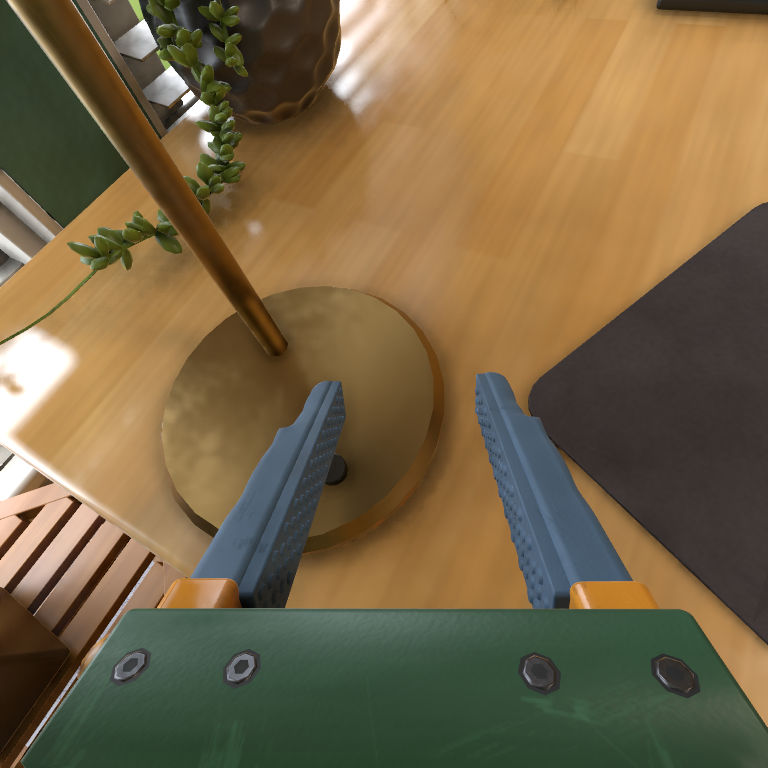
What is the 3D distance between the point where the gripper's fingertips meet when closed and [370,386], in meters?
0.039

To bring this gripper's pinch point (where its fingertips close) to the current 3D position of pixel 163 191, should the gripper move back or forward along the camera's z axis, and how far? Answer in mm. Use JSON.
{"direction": "back", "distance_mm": 36}

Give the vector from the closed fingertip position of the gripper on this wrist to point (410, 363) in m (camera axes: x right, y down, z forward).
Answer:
(0.003, -0.015, 0.039)

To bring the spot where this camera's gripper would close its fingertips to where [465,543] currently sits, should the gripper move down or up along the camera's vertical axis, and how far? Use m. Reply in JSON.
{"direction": "down", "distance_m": 0.065}

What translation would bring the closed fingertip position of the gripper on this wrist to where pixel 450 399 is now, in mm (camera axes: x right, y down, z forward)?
(24, 3, 47)

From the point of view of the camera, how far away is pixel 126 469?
22.3cm

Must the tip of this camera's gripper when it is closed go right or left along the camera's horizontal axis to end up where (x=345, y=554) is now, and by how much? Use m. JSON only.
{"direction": "left", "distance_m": 0.027}

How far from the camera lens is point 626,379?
20.3cm

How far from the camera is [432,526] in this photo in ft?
0.613

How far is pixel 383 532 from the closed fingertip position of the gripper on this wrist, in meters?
0.067

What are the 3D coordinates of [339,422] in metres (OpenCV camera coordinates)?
(-0.017, 0.015, 0.158)

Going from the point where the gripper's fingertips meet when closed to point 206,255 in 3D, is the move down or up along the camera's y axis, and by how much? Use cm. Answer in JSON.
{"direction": "up", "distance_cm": 5.3}

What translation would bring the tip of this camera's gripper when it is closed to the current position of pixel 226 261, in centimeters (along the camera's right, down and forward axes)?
(-7.2, -5.3, -0.5)

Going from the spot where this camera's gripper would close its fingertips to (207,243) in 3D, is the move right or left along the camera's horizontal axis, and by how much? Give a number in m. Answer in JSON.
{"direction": "left", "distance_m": 0.075}

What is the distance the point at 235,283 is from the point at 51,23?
0.291ft

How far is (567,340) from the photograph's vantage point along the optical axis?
221mm

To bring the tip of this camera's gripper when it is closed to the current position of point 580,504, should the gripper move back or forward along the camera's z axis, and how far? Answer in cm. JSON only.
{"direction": "back", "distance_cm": 7.9}

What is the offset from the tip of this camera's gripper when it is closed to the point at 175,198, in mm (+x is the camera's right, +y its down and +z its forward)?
(-78, -65, -32)
